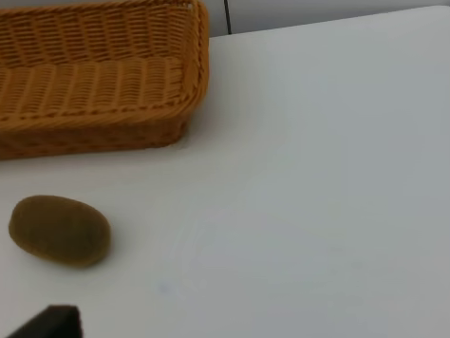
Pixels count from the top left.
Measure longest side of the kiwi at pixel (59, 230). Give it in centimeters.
About 7.6 cm.

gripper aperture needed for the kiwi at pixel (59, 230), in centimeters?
About 4.9 cm.

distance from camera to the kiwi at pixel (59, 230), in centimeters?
About 43.0 cm.

